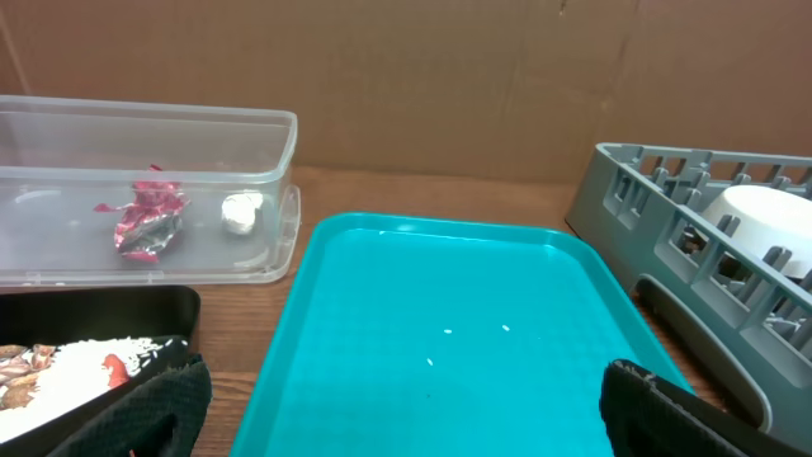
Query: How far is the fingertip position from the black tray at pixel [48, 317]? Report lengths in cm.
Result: 31 cm
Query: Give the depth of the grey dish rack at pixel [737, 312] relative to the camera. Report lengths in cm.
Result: 30 cm
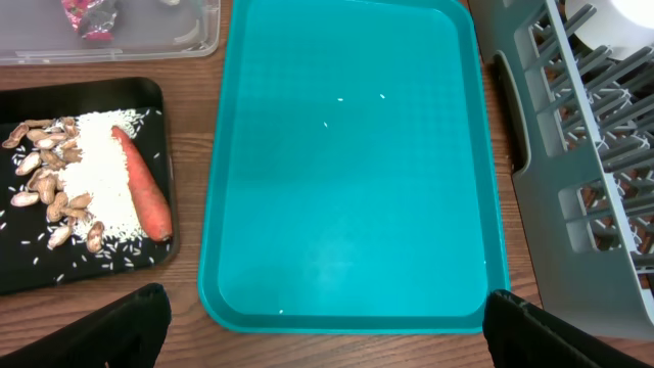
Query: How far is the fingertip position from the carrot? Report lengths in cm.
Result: 26 cm
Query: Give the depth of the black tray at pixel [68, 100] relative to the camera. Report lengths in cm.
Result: 33 cm
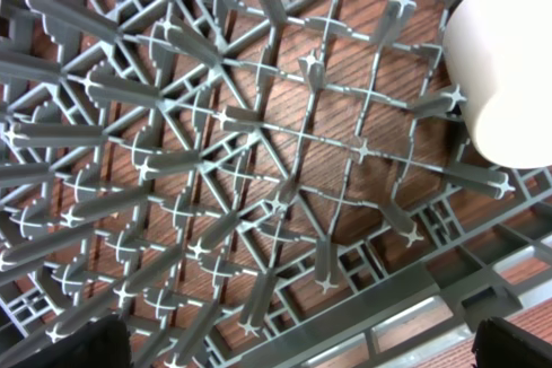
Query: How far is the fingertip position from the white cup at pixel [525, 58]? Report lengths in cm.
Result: 16 cm
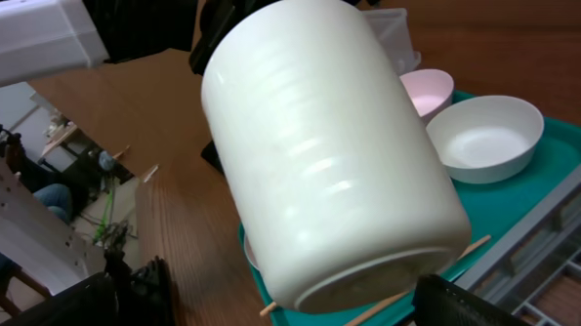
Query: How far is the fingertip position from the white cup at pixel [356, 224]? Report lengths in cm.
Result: 3 cm
